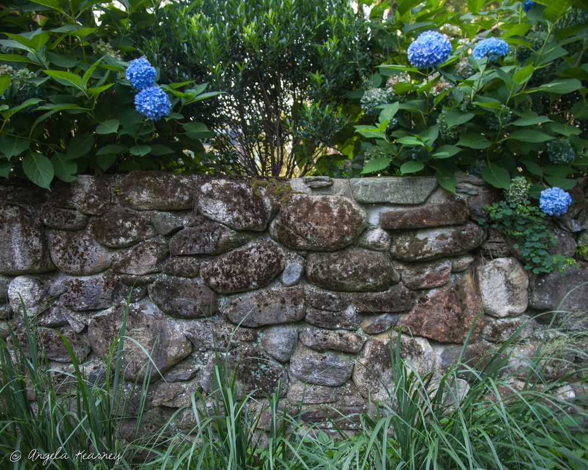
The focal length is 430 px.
1. Is the gray stone at pixel (144,340) small enough across to fit a 0.7 m opening?
1: Yes 2: No
1
2. the blue hydrangea flower at pixel (429,50), width
1: 0.37 m 2: 0.17 m
2
3. length the reddish brown stone at pixel (318,222) please
1: 0.59 m 2: 0.39 m
2
4. Report the longest visible dimension of the green leaf at pixel (529,136).
1: 0.08 m 2: 0.02 m 3: 0.04 m 4: 0.18 m
4
